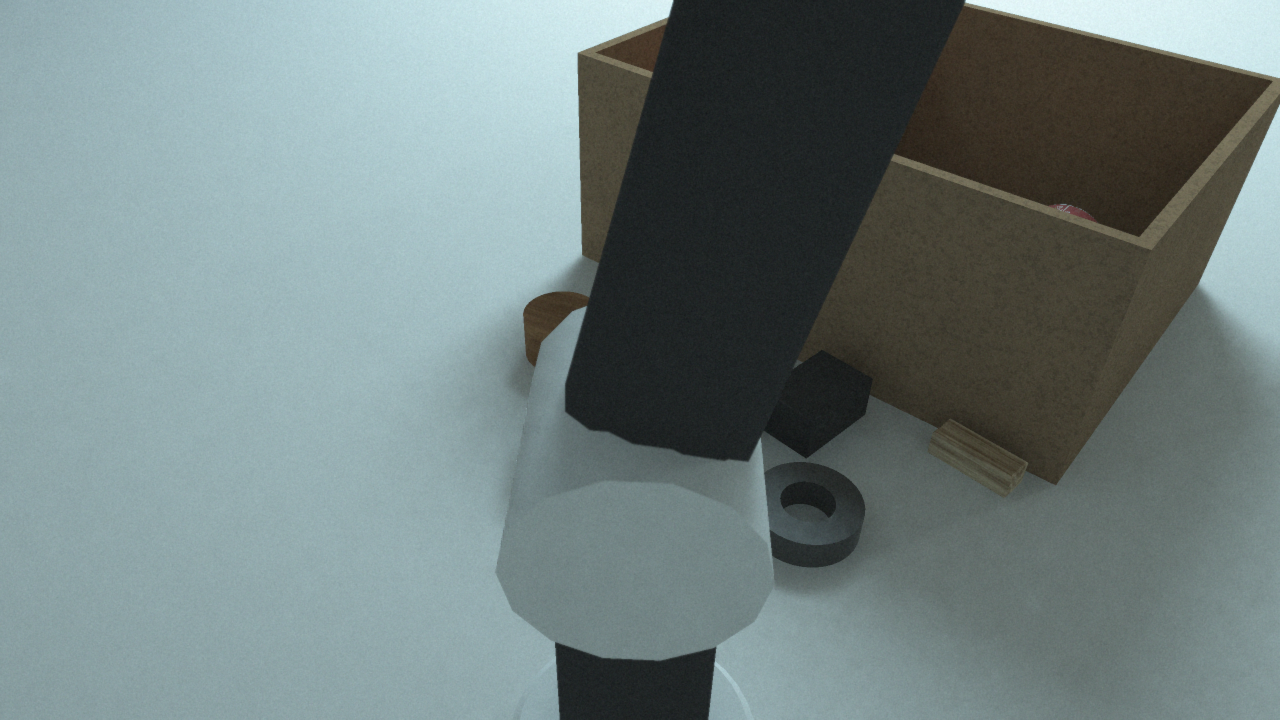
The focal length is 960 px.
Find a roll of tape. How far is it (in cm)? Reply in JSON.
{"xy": [821, 495], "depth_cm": 56.7}
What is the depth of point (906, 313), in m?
0.606
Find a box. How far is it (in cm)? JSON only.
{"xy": [818, 403], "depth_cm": 60.1}
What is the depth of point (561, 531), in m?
0.275
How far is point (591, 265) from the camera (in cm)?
78.1
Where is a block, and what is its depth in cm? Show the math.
Pixel: (977, 457)
Opposite edges: (934, 431), (1019, 482)
Span in pixels = √((1019 - 934)² + (482 - 431)²) = 99 px
True span ≈ 5.8 cm
Depth = focal length × true span / span in pixels = 960 × 5.8 / 99 = 56.2 cm
